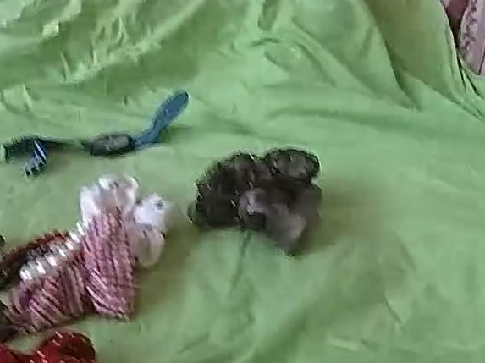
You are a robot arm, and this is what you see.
Suppose a sound pulse were emitted from the camera. Which would it hit later, the blue striped watch or the dark scrunchie near 260,197?
Answer:
The blue striped watch
Suppose each object is pasted where the other one was. Is the pink checked scrunchie near 97,278 now to the left or right of the dark scrunchie near 260,197?
Answer:
Right
Trimming a strip off just one side edge, which side, left or right, would you crop to cut out the blue striped watch but keep the dark scrunchie near 260,197?
Answer:
Left
If you crop this photo a little at a time from the bottom edge, which of the pink checked scrunchie near 97,278 or the blue striped watch gets cut off first?
Answer:
The pink checked scrunchie
A laser rangefinder at the camera fires one pulse that strikes both the dark scrunchie near 260,197 and the blue striped watch. Does the reflection off the dark scrunchie near 260,197 come back later?
Answer:
No
